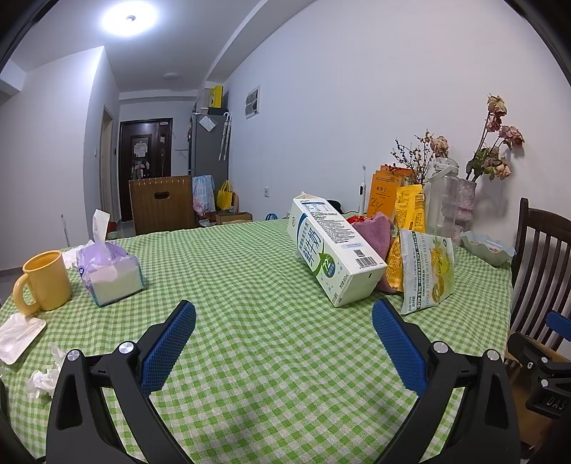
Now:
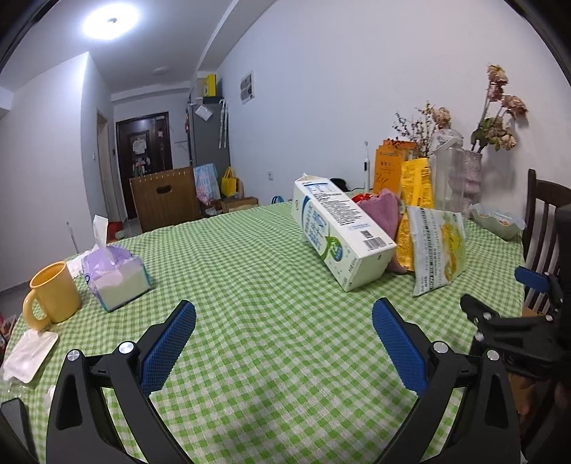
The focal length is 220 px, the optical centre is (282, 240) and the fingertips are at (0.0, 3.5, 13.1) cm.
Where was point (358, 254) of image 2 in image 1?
[350, 271]
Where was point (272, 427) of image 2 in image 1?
[259, 429]
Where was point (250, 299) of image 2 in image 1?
[242, 308]
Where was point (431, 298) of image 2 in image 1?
[418, 317]
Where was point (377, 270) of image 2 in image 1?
[367, 288]
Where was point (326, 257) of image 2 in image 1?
[318, 273]
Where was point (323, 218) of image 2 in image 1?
[318, 235]
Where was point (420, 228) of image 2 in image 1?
[411, 251]
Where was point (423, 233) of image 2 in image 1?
[413, 256]
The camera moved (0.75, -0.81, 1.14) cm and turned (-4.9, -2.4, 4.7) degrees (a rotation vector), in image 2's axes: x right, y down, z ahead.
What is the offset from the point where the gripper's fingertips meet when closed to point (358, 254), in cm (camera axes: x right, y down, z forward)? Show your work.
Match in image 1: (350, 271)
Lens distortion: small
With the camera's turn undone = (350, 271) rotated by (4.9, 2.4, -4.7) degrees = (361, 246)
Disparity in y = 246 - 254 = -8 px, too small to triangulate
Depth ≈ 25.5 cm
Right of the camera ≈ 9.2 cm
Down from the camera ≈ 1.8 cm
Offset = (right, down, depth) - fingertips = (9.2, 1.8, 25.5) - (0.0, 3.5, 13.1) = (9.2, -1.7, 12.4) cm
Would the fingertips close on that exact spot? no
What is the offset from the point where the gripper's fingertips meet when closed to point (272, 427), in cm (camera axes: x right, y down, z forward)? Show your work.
Match in image 1: (259, 429)
Lens distortion: large, but it mostly cancels out here
With the camera's turn undone = (259, 429) rotated by (4.9, 2.4, -4.7) degrees = (283, 399)
Disparity in y = 399 - 427 = -28 px
Pixels from centre = 399 - 240 = 159 px
Depth = (focal length × move down - pixels from centre × move ahead) / disparity = (220 × (-0.81) - 159 × 1.14) / (-28) = (-178.2 - 181.26) / (-28) = -359.46 / (-28) = 12.8 cm
Right of the camera ≈ -0.9 cm
Down from the camera ≈ 15.0 cm
Offset = (right, down, depth) - fingertips = (-0.9, 15.0, 12.8) - (0.0, 3.5, 13.1) = (-0.9, 11.5, -0.3) cm
Would the fingertips close on that exact spot? no
